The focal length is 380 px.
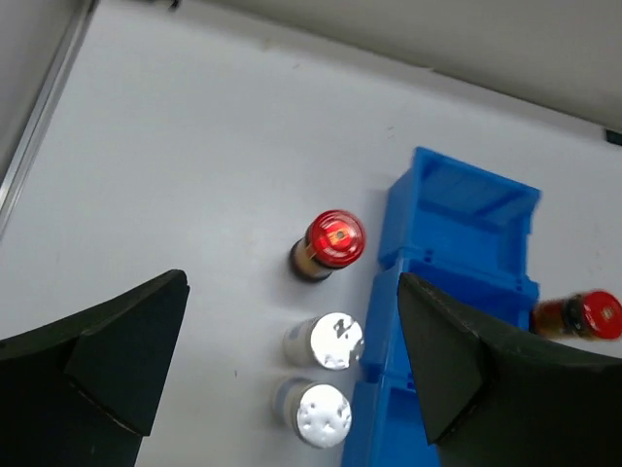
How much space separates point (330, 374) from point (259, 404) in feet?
0.336

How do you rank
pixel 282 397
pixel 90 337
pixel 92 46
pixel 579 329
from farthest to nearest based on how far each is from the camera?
pixel 92 46 > pixel 579 329 > pixel 282 397 > pixel 90 337

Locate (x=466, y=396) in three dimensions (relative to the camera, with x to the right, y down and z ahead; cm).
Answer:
(3.7, 3.6, 8.5)

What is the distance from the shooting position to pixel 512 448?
0.226ft

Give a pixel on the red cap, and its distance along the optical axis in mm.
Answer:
(332,240), 426 mm

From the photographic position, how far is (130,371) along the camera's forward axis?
0.105m

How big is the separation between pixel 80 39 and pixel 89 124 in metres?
0.150

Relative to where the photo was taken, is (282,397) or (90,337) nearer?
(90,337)

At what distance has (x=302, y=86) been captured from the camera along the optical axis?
64.1cm

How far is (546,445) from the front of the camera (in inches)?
2.38

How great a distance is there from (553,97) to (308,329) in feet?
2.346

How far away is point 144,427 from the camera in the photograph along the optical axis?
4.46 inches

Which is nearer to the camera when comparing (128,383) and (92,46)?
(128,383)

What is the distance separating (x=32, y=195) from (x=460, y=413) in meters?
0.573

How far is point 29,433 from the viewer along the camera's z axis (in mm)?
69

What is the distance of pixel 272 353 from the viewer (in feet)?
1.673

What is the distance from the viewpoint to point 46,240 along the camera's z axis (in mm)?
483

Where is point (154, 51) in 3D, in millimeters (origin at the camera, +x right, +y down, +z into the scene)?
(-235, -292, 595)
